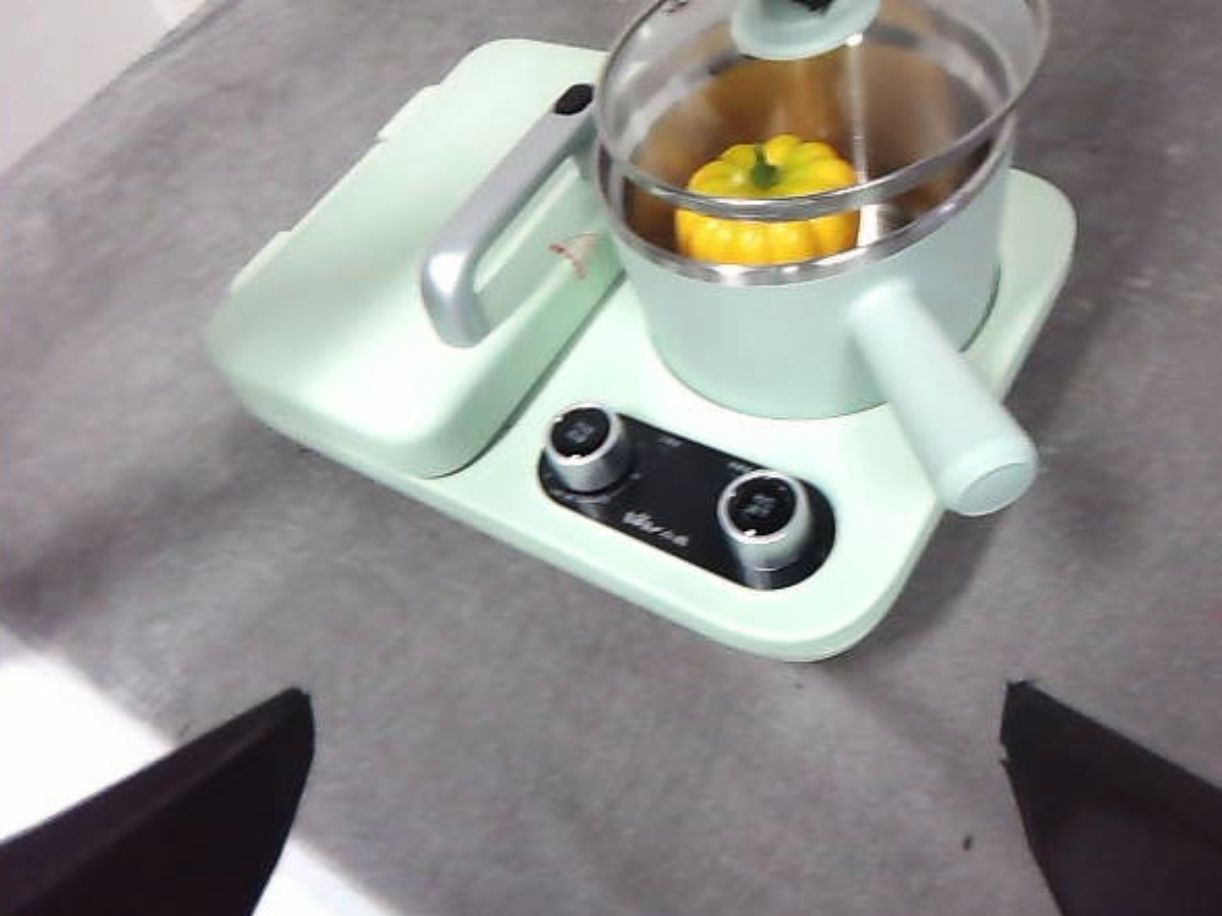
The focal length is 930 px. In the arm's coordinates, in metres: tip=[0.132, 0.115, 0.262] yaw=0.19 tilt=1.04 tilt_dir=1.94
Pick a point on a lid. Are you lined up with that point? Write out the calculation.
Lid: at (902, 83)
Where the gripper would land if lowered vertically: below the image
Offset right in the image ≈ 0.068 m
Offset up in the image ≈ 0.299 m
Image right, in the arm's axes = (cos(yaw), sin(yaw)) = (cos(0.19), sin(0.19)) = (0.982, 0.189)
Image up, in the arm's axes = (-sin(yaw), cos(yaw)) = (-0.189, 0.982)
Move = offset right · image right + offset up · image up = 0.068 · (0.982, 0.189) + 0.299 · (-0.189, 0.982) = (0.010, 0.306) m
New position = tip + move = (0.132, 0.115) + (0.010, 0.306) = (0.142, 0.421) m
Length of the move = √(0.010² + 0.306²) = 0.306 m
Lined up (within 0.02 m)? 0.306 ≥ 0.02, so no
